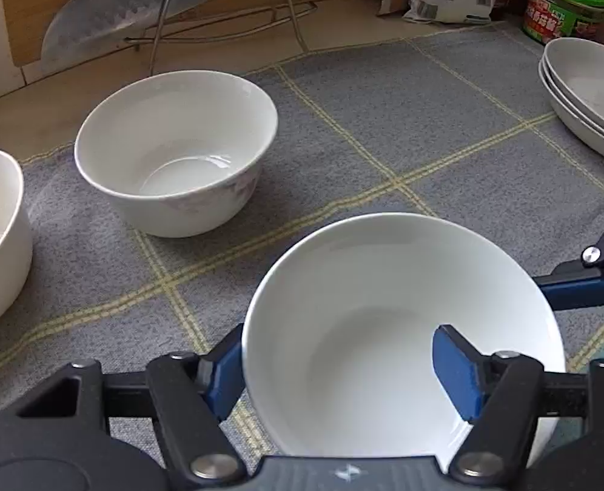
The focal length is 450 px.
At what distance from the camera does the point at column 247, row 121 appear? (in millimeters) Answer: 260
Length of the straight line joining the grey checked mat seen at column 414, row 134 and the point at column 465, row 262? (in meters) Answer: 0.18
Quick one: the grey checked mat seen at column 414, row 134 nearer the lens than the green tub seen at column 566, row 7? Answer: yes
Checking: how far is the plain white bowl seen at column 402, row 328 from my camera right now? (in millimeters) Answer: 175
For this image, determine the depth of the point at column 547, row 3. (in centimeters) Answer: 42
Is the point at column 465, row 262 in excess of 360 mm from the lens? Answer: no
